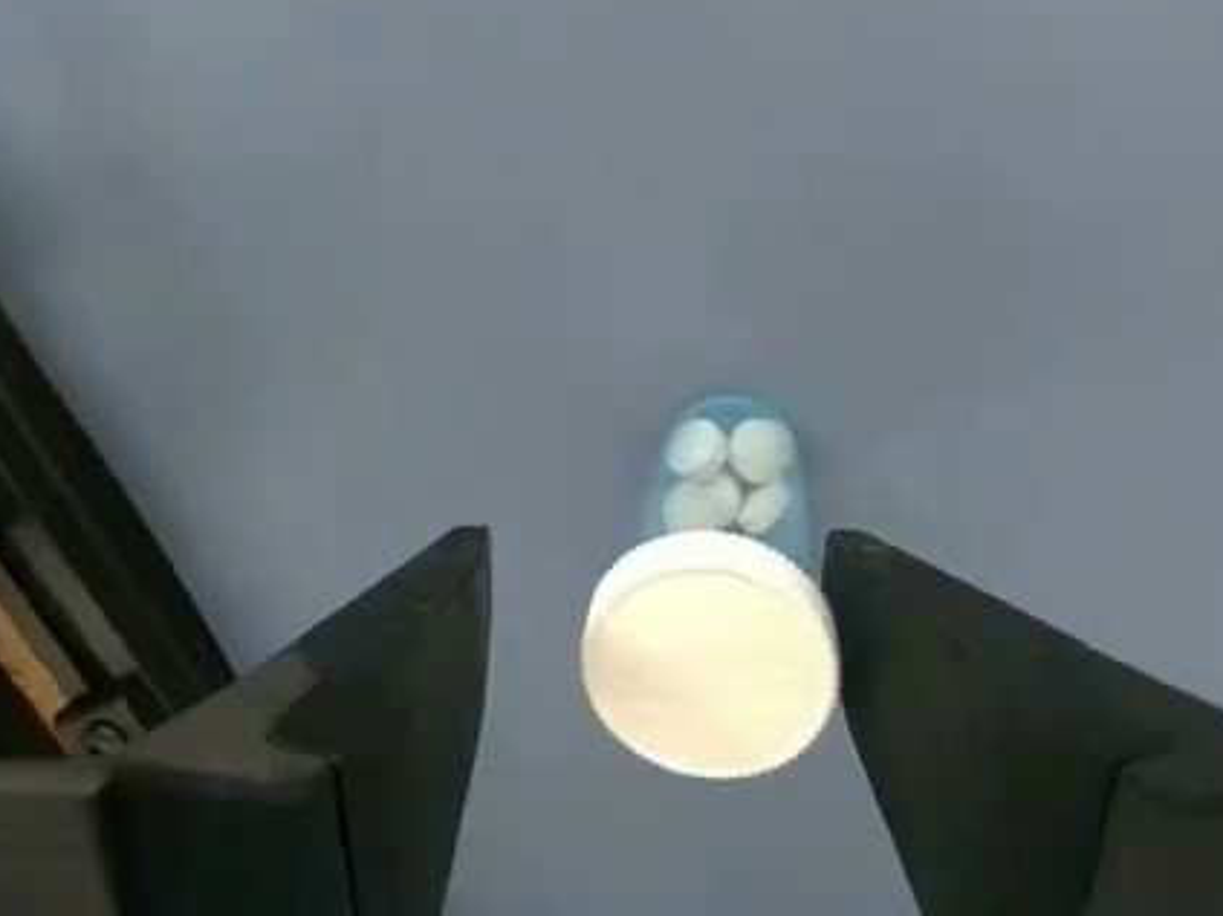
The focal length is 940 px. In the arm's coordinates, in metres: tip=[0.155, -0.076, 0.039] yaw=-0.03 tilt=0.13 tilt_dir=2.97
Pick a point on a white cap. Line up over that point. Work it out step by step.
White cap: pixel (712, 640)
Going straight down, the gripper lands at: (661, 567)
Error right in the image ≈ 0.005 m
Error up in the image ≈ 0.001 m
Image right, in the arm's axes = (cos(yaw), sin(yaw)) = (cos(-0.03), sin(-0.03)) = (1.000, -0.030)
Image up, in the arm's axes = (-sin(yaw), cos(yaw)) = (0.030, 1.000)
Move = error right × image right + error up × image up = 0.005 × (1.000, -0.030) + 0.001 × (0.030, 1.000) = (0.005, 0.001) m
Target = tip + move = (0.155, -0.076) + (0.005, 0.001) = (0.160, -0.075) m
Distance to move = √(0.005² + 0.001²) = 0.005 m
Already lined up (within 0.02 m)? 0.005 < 0.02, so yes
